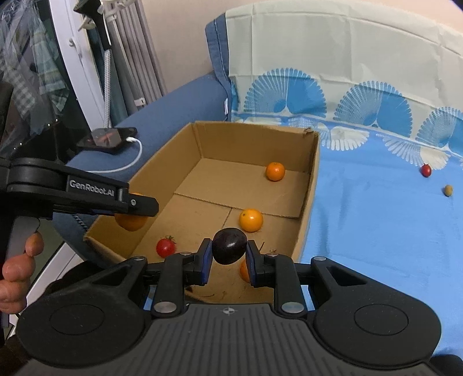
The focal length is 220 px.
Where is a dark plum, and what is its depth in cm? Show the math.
Location: (229, 244)
Opposite edges: (229, 227), (229, 264)
Size in the image = 264 - 227 = 37 px
True size ≈ 2.3 cm
Depth = focal length · true size / size in the image = 220 · 2.3 / 37 = 13.7 cm
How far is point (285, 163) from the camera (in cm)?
43.9
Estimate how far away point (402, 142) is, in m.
0.48
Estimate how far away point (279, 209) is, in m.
0.38
